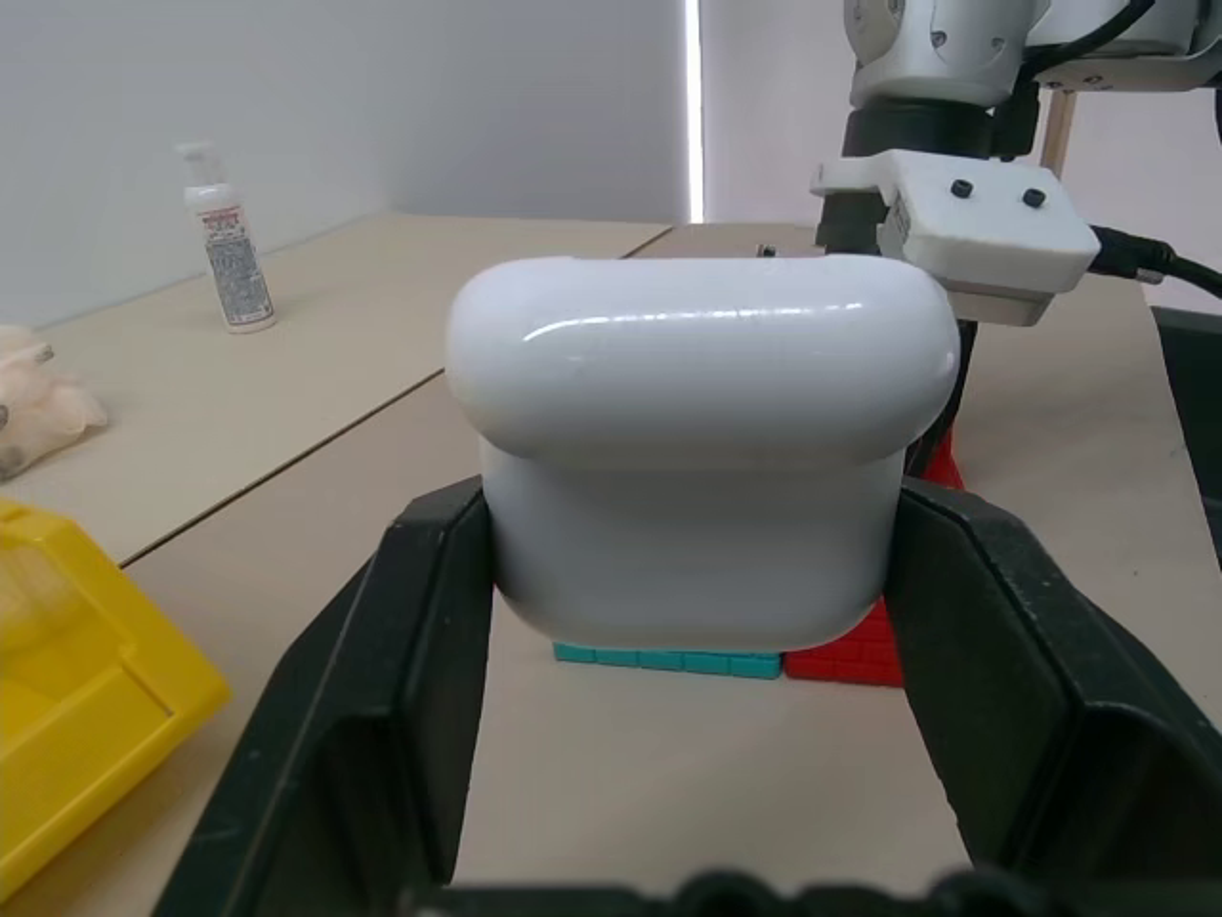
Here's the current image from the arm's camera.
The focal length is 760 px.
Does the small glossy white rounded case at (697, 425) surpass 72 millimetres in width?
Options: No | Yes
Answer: No
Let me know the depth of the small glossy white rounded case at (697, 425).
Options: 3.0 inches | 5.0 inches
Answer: 3.0 inches
